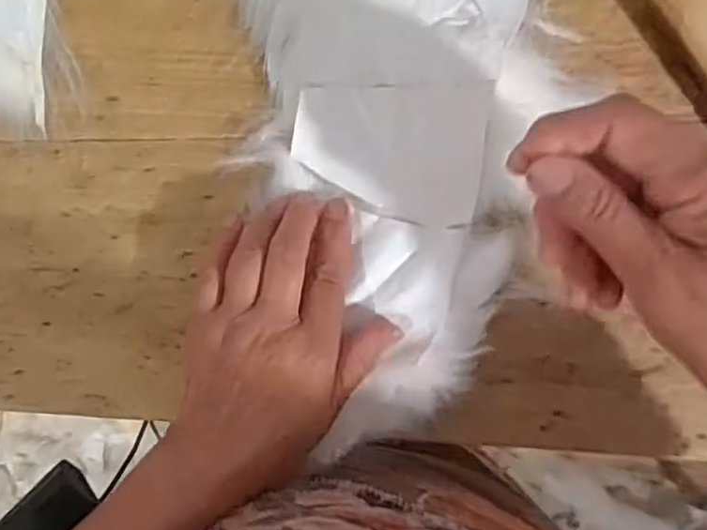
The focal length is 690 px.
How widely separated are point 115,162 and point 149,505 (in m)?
0.189

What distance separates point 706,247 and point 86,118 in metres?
0.301

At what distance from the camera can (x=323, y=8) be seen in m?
0.373

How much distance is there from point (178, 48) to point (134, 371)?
0.192m

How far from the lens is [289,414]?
1.163 feet

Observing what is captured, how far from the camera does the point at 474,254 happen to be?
0.390 metres

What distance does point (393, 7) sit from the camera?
380 millimetres

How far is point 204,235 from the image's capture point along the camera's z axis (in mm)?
398

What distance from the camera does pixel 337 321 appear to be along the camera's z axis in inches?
14.47

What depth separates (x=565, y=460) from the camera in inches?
55.21

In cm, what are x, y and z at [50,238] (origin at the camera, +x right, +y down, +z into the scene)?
(-18.1, -1.5, 38.6)

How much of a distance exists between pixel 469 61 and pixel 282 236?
13.6 centimetres

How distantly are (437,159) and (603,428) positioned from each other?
181 millimetres

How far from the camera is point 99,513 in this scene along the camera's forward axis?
0.348 meters

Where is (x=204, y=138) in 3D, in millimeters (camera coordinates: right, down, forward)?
(-88, -74, 391)

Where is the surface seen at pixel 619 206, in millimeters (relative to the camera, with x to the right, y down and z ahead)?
(91, -23, 282)

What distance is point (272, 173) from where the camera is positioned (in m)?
0.393

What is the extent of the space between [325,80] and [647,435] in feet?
0.860
